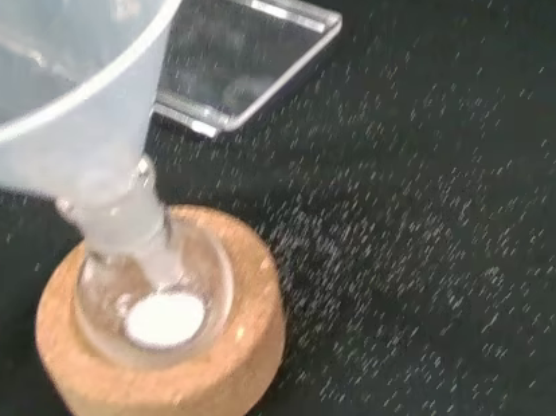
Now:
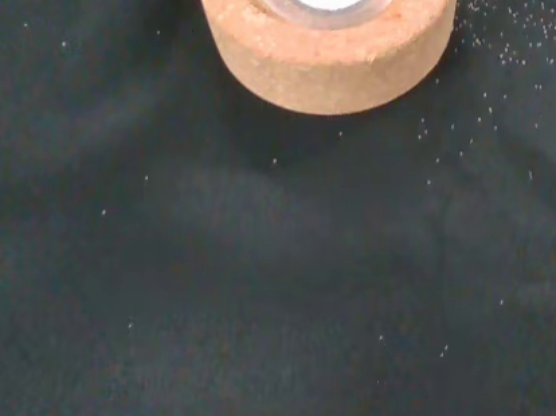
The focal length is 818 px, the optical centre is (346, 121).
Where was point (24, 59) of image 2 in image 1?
out of view
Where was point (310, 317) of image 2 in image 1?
out of view
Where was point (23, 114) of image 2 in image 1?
out of view
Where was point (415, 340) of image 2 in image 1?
out of view
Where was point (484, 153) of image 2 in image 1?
out of view
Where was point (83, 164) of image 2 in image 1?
out of view
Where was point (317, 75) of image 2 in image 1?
[129, 415]
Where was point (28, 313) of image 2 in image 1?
out of view
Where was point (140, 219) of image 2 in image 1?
out of view
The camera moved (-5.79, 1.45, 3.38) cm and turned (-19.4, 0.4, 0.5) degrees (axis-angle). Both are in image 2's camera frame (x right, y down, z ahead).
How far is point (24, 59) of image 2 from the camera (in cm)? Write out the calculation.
Same point in image 1: out of view, so can't triangulate
Depth ≈ 26.0 cm
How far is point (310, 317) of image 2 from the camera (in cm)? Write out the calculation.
Same point in image 1: out of view, so can't triangulate
Depth ≈ 22.1 cm
